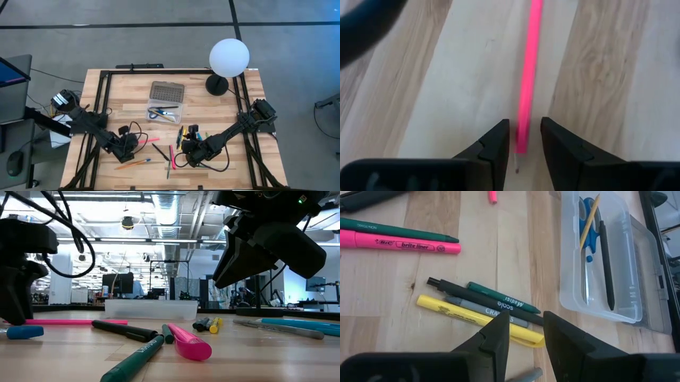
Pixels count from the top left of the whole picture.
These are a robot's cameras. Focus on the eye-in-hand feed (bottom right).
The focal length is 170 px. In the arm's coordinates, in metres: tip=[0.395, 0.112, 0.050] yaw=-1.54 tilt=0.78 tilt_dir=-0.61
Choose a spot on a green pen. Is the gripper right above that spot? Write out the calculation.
Green pen: pixel (493, 294)
Where the gripper would land: (485, 321)
Error right in the image ~ 0.003 m
Error up in the image ~ 0.025 m
Image right, in the arm's axes = (cos(yaw), sin(yaw)) = (cos(-1.54), sin(-1.54)) = (0.031, -1.000)
Image up, in the arm's axes = (-sin(yaw), cos(yaw)) = (1.000, 0.031)
Move = error right * image right + error up * image up = 0.003 * (0.031, -1.000) + 0.025 * (1.000, 0.031) = (0.025, -0.002) m
Target = tip + move = (0.395, 0.112) + (0.025, -0.002) = (0.420, 0.110) m
Length of the move = sqrt(0.025**2 + (-0.002)**2) = 0.025 m
Lined up (within 0.02 m)? 0.025 >= 0.02, so no
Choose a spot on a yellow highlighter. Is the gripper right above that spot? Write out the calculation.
Yellow highlighter: pixel (477, 321)
Where the gripper would land: (485, 321)
Error right in the image ~ -0.011 m
Error up in the image ~ -0.001 m
Image right, in the arm's axes = (cos(yaw), sin(yaw)) = (cos(-1.54), sin(-1.54)) = (0.031, -1.000)
Image up, in the arm's axes = (-sin(yaw), cos(yaw)) = (1.000, 0.031)
Move = error right * image right + error up * image up = -0.011 * (0.031, -1.000) + (-0.001) * (1.000, 0.031) = (-0.001, 0.011) m
Target = tip + move = (0.395, 0.112) + (-0.001, 0.011) = (0.394, 0.123) m
Length of the move = sqrt((-0.001)**2 + 0.011**2) = 0.011 m
Lined up (within 0.02 m)? 0.011 < 0.02, so yes
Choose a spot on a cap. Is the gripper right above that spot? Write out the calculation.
Cap: pixel (481, 299)
Where the gripper would land: (485, 321)
Error right in the image ~ -0.008 m
Error up in the image ~ 0.019 m
Image right, in the arm's axes = (cos(yaw), sin(yaw)) = (cos(-1.54), sin(-1.54)) = (0.031, -1.000)
Image up, in the arm's axes = (-sin(yaw), cos(yaw)) = (1.000, 0.031)
Move = error right * image right + error up * image up = -0.008 * (0.031, -1.000) + 0.019 * (1.000, 0.031) = (0.019, 0.009) m
Target = tip + move = (0.395, 0.112) + (0.019, 0.009) = (0.414, 0.121) m
Length of the move = sqrt(0.019**2 + 0.009**2) = 0.021 m
Lined up (within 0.02 m)? 0.021 >= 0.02, so no
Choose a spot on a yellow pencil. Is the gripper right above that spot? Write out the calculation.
Yellow pencil: pixel (588, 220)
Where the gripper would land: (485, 321)
Error right in the image ~ 0.155 m
Error up in the image ~ 0.155 m
Image right, in the arm's axes = (cos(yaw), sin(yaw)) = (cos(-1.54), sin(-1.54)) = (0.031, -1.000)
Image up, in the arm's axes = (-sin(yaw), cos(yaw)) = (1.000, 0.031)
Move = error right * image right + error up * image up = 0.155 * (0.031, -1.000) + 0.155 * (1.000, 0.031) = (0.160, -0.150) m
Target = tip + move = (0.395, 0.112) + (0.160, -0.150) = (0.555, -0.038) m
Length of the move = sqrt(0.160**2 + (-0.150)**2) = 0.219 m
Lined up (within 0.02 m)? 0.219 >= 0.02, so no
